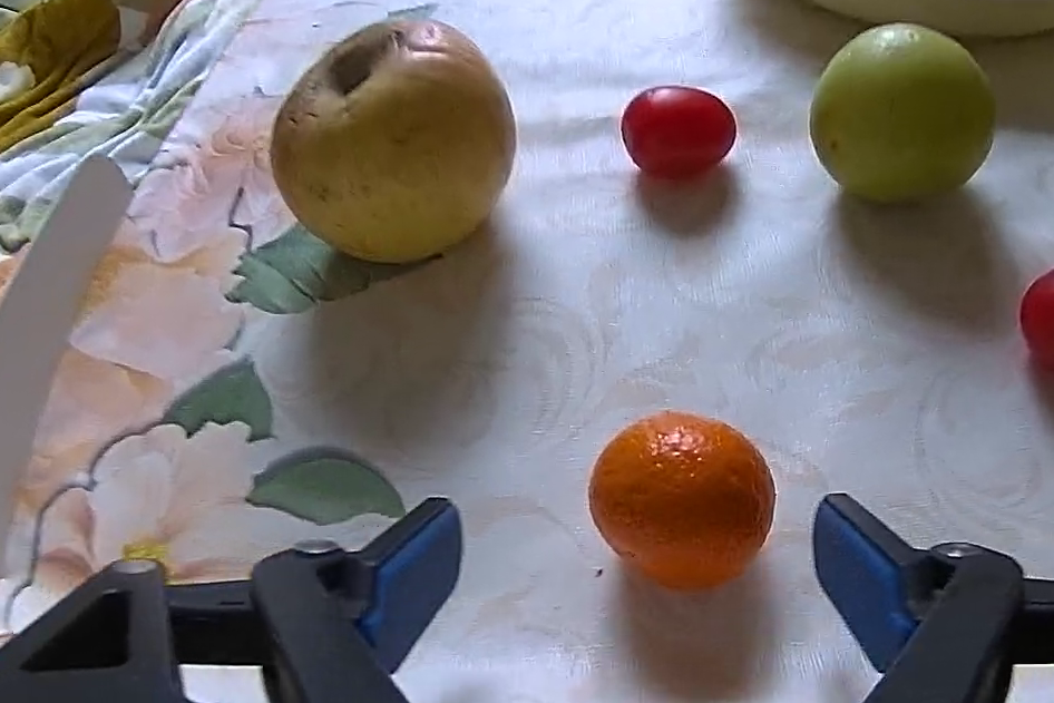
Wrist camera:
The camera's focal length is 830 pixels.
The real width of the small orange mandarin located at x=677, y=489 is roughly 36 millimetres.
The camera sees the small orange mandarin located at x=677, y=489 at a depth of 153 millimetres.
